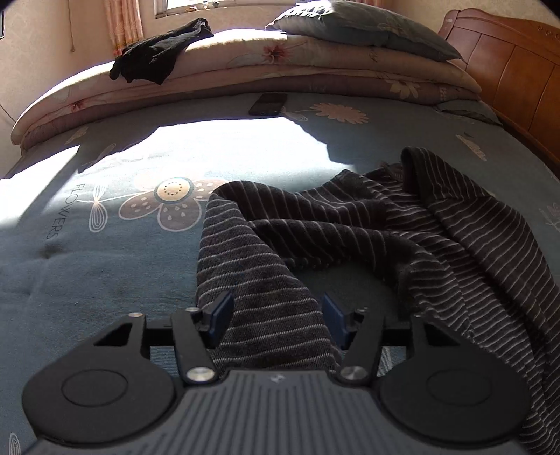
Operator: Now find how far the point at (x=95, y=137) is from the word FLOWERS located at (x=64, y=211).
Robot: 32.9 cm
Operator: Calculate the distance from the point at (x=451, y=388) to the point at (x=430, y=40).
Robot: 111.1 cm
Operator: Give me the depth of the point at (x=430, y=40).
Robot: 63.7 cm
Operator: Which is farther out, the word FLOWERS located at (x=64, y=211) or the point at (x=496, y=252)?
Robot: the word FLOWERS located at (x=64, y=211)
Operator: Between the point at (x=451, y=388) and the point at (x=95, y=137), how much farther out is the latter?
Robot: 50.2 cm
